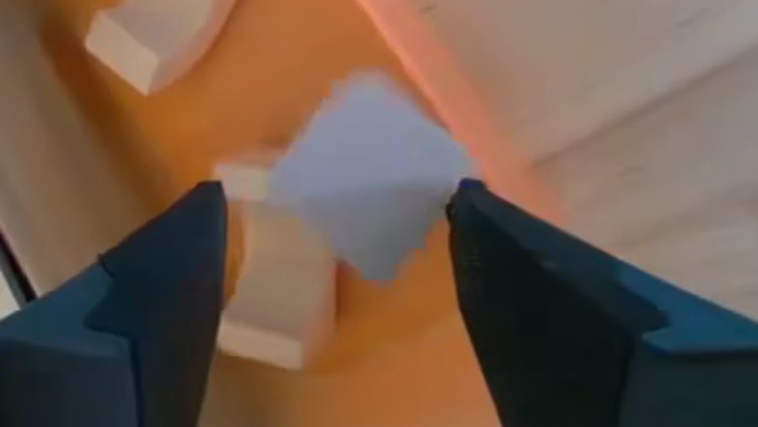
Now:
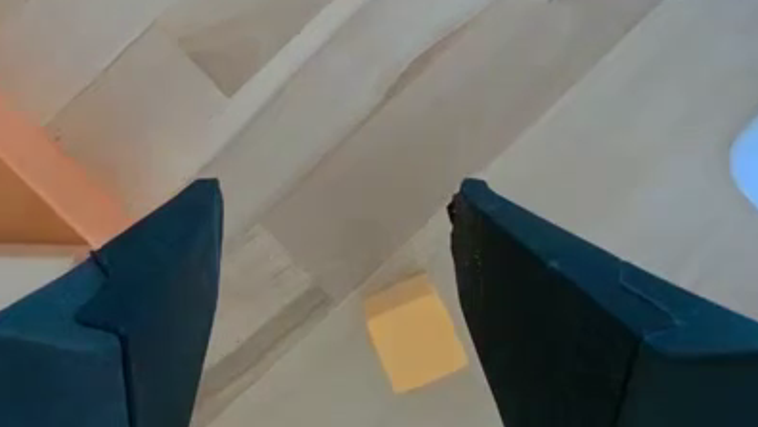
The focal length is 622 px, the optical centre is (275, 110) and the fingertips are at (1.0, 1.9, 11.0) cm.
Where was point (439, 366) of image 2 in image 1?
out of view
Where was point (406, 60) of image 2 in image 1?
out of view
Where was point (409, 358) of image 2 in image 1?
out of view
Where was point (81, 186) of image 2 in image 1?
[457, 82]
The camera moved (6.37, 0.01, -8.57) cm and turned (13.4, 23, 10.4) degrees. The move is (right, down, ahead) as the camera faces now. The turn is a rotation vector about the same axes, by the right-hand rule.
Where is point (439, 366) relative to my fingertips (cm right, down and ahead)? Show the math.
Same point in image 1: out of view, so can't triangulate
Estimated depth ≈ 23.0 cm
Right of the camera = (x − centre x) × depth / focal length = (439 − 275) × 23.0 / 622 = 6.1 cm
Down from the camera = (y − centre y) × depth / focal length = (366 − 110) × 23.0 / 622 = 9.5 cm
From the fingertips = (right, down, depth) − fingertips = (6.1, 9.5, 23.0) − (1.0, 1.9, 11.0) = (5.1, 7.6, 12.0) cm
Between the fingers? no
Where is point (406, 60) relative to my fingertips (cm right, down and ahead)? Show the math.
Same point in image 1: out of view, so can't triangulate
Estimated depth ≈ 26.7 cm
Right of the camera = (x − centre x) × depth / focal length = (406 − 275) × 26.7 / 622 = 5.6 cm
Down from the camera = (y − centre y) × depth / focal length = (60 − 110) × 26.7 / 622 = -2.1 cm
From the fingertips = (right, down, depth) − fingertips = (5.6, -2.1, 26.7) − (1.0, 1.9, 11.0) = (4.6, -4.0, 15.7) cm
Between the fingers? no
